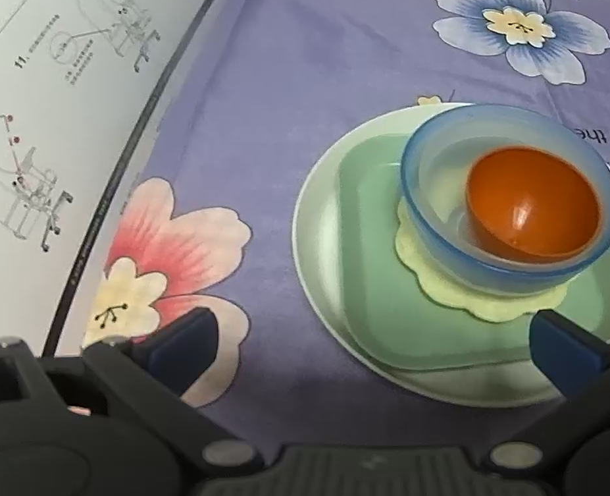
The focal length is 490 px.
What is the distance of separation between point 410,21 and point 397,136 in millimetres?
165

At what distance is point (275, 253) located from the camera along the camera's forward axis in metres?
0.256

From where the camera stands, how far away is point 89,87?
30.3 centimetres

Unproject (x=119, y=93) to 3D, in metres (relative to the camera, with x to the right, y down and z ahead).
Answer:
(-0.138, -0.107, 0.325)

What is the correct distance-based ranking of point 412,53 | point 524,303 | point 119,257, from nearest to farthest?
1. point 524,303
2. point 119,257
3. point 412,53

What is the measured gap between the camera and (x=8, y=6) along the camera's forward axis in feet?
0.797

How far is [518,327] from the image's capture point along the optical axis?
207mm

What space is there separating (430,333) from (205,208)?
5.74 inches

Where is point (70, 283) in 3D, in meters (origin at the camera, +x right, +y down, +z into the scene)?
(-0.155, 0.026, 0.294)

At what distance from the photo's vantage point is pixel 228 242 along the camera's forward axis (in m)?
0.264

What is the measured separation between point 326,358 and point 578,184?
0.475 feet

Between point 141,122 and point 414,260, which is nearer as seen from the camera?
point 414,260

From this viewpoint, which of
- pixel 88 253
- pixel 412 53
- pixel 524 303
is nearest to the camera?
pixel 524 303

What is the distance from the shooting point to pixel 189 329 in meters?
0.133

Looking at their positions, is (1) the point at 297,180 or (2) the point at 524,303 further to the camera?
(1) the point at 297,180

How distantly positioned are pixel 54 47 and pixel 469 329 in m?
0.302

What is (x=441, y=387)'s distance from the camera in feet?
0.650

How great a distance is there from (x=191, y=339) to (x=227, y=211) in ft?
0.498

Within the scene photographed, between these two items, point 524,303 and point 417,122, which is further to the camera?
point 417,122

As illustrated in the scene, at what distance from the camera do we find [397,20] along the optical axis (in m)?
0.374

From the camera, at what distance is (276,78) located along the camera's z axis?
0.334m

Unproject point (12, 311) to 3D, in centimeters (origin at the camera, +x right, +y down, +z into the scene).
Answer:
(-17.9, 4.2, 25.7)

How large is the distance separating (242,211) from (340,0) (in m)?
0.237
